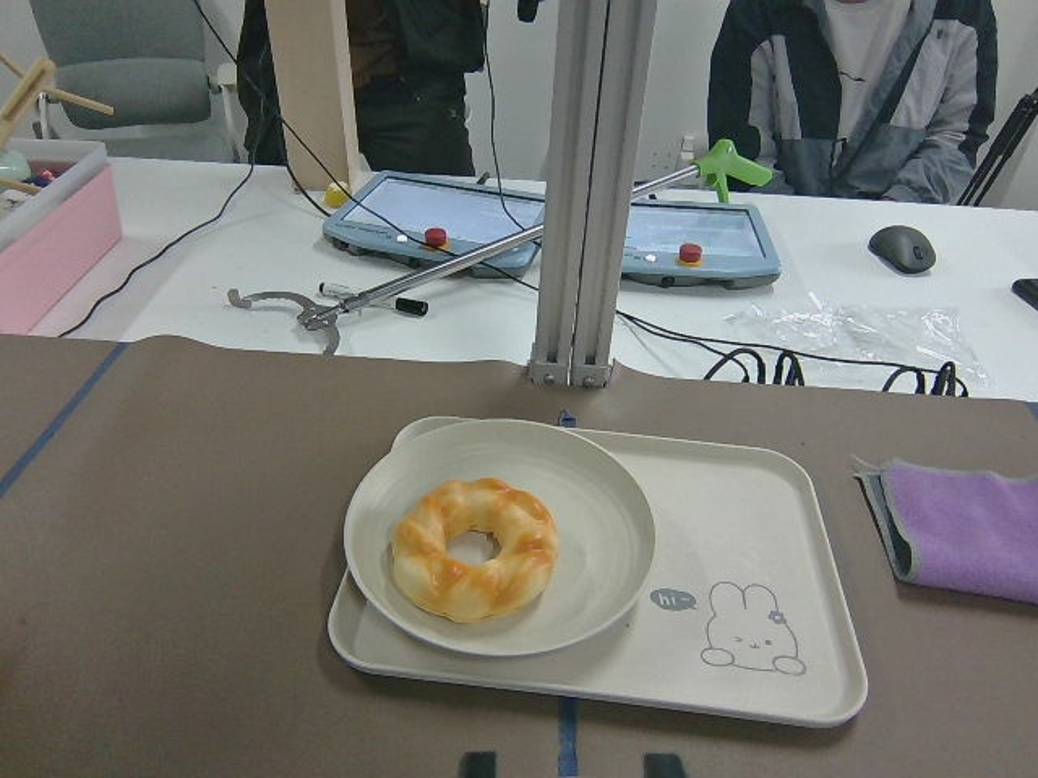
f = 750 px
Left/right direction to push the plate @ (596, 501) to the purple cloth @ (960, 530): right.
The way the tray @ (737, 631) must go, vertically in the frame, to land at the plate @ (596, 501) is up.
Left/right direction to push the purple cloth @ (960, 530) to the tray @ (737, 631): left.
